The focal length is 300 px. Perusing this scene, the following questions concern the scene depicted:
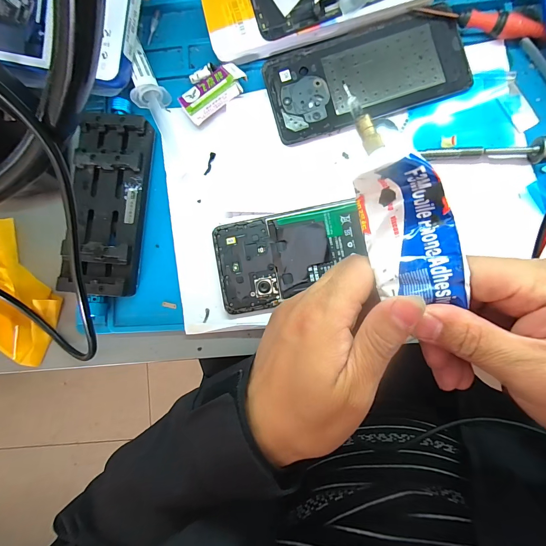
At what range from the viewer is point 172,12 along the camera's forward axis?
0.281 meters

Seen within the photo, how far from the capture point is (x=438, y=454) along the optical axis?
28.5 cm

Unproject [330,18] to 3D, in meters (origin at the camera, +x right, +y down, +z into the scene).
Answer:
(0.046, -0.204, 0.243)

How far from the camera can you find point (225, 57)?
26.2 cm

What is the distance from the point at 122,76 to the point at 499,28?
0.307m

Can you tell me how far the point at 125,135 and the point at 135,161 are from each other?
0.029 metres

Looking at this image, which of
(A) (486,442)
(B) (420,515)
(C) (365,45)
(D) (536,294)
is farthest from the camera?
(A) (486,442)

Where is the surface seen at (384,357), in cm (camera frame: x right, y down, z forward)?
(5.5, 4.2, 14.9)

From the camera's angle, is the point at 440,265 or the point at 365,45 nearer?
the point at 440,265

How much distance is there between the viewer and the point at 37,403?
3.402ft

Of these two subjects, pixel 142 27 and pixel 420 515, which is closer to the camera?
pixel 420 515

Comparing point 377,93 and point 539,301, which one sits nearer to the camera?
point 539,301

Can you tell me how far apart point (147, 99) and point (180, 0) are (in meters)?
0.105

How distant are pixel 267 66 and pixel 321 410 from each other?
0.272m

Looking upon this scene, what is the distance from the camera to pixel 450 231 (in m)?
0.155

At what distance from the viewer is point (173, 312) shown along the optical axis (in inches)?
10.25

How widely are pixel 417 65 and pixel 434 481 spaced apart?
34.5cm

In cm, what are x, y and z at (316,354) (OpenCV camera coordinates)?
(2.2, 4.1, 15.3)

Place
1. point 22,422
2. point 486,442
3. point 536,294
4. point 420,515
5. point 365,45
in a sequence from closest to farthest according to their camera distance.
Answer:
point 536,294, point 420,515, point 365,45, point 486,442, point 22,422

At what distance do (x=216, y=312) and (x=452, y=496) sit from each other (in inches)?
9.39

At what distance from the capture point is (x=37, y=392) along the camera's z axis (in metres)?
1.029

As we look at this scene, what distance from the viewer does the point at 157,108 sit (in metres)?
0.262

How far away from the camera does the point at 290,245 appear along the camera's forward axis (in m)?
0.248
